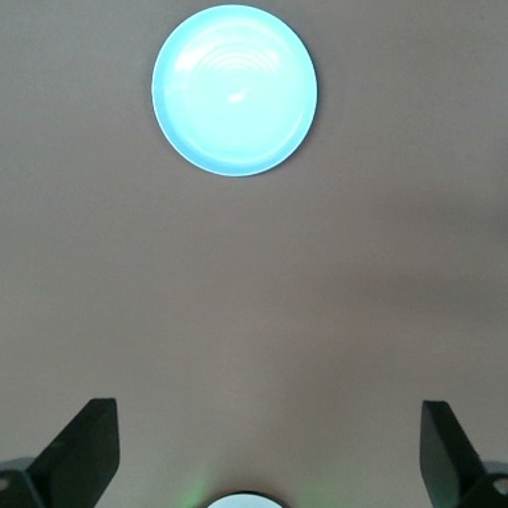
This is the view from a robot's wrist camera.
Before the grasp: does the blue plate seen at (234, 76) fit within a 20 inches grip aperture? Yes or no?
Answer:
yes
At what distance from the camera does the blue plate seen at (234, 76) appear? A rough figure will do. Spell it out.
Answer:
twenty-three inches
